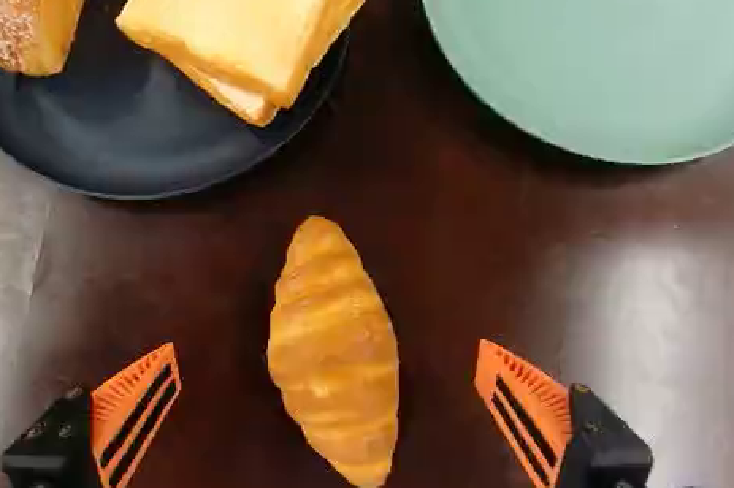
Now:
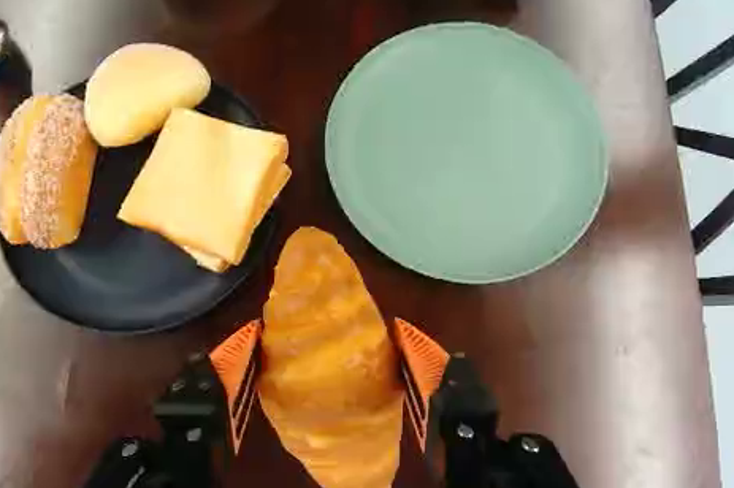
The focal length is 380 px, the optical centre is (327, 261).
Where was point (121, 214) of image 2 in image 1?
[123, 20]
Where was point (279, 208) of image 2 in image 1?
[350, 44]
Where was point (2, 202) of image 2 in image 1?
out of view
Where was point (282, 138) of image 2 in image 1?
out of view
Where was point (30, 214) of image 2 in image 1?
out of view
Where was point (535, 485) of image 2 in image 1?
on the gripper
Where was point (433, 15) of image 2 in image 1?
out of view
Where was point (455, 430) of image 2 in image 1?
on the gripper
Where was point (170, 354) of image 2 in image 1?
[182, 236]
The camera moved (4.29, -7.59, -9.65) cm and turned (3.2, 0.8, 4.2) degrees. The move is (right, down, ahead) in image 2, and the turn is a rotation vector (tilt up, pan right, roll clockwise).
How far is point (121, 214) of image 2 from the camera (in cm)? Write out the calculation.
In image 1: (123, 20)
Lens distortion: small
With the camera's turn undone = (123, 20) rotated by (-3.2, -0.8, -4.2) degrees = (107, 62)
Parallax in y = 62 - 214 = -152 px
Pixels from centre = 62 - 261 = -199 px
Depth = (focal length * move down - pixels from centre * move ahead) / parallax = (380 * (-7.59) - (-199) * (-9.65)) / (-152) = (-2884.2 - 1920.35) / (-152) = -4804.55 / (-152) = 31.6 cm
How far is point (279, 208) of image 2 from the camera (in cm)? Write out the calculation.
In image 1: (350, 44)
Lens distortion: small
With the camera's turn undone = (350, 44) rotated by (-3.2, -0.8, -4.2) degrees = (329, 71)
Parallax in y = 71 - 208 = -137 px
Pixels from centre = 71 - 261 = -190 px
Depth = (focal length * move down - pixels from centre * move ahead) / parallax = (380 * (-7.59) - (-190) * (-9.65)) / (-137) = (-2884.2 - 1833.5) / (-137) = -4717.7 / (-137) = 34.4 cm
